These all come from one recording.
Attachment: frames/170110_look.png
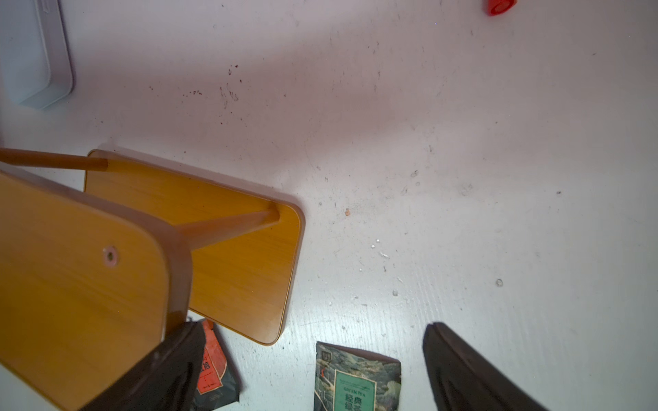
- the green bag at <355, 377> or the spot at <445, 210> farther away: the green bag at <355, 377>
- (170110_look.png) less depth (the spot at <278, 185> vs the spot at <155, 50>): the spot at <278, 185>
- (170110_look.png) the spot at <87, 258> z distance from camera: 10.3 cm
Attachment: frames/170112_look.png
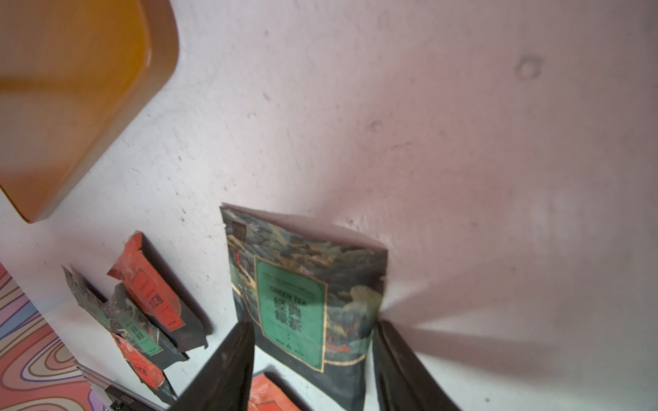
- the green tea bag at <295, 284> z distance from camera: 10.2 cm
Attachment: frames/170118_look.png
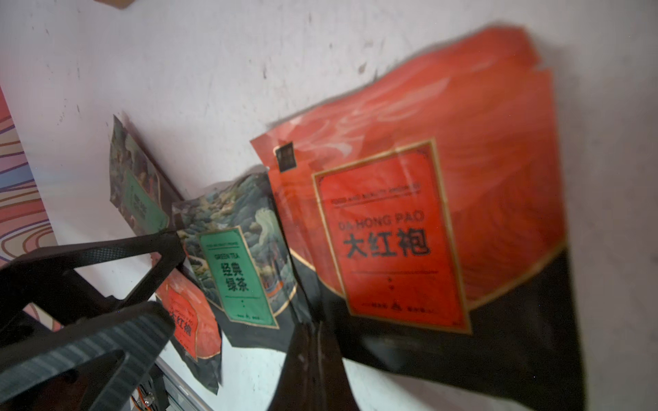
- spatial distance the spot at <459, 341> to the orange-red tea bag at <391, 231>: 3.6 cm
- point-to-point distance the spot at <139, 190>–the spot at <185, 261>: 5.5 cm
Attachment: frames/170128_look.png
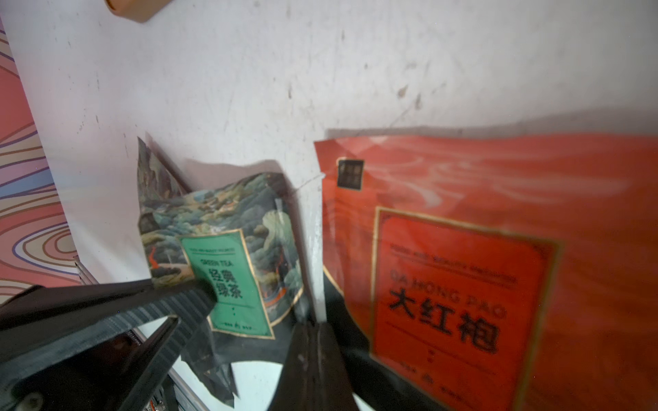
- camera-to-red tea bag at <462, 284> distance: 5.7 cm
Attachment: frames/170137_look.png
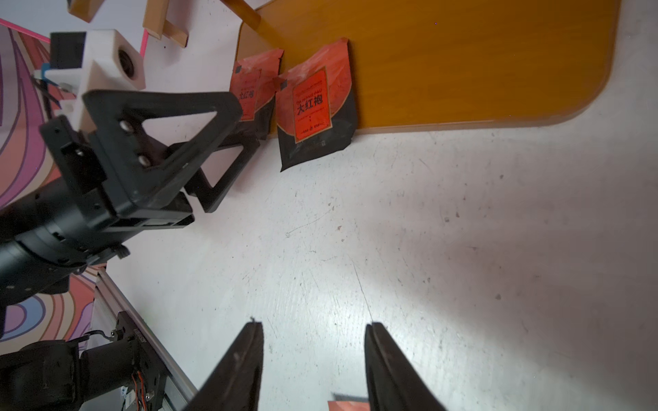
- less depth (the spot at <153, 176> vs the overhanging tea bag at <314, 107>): the spot at <153, 176>
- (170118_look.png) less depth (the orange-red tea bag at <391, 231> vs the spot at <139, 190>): the orange-red tea bag at <391, 231>
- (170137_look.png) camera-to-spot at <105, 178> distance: 14.6 cm
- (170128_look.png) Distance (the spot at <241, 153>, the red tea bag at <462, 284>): 9.0 cm
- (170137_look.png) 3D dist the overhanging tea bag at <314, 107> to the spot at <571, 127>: 15.9 cm
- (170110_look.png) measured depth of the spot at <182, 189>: 24.9 cm
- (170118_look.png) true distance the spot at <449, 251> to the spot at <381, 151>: 3.1 cm
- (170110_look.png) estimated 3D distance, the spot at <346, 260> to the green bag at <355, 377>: 10.4 cm
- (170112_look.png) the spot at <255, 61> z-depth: 7.4 cm
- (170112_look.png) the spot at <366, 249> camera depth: 8.3 cm
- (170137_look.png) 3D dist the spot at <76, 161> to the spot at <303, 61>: 18.1 cm
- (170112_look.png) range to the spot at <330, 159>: 7.7 cm
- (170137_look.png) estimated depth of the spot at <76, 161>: 13.6 cm
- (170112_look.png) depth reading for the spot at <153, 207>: 13.5 cm
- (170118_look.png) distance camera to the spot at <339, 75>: 7.0 cm
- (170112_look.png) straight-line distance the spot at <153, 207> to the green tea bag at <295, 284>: 9.8 cm
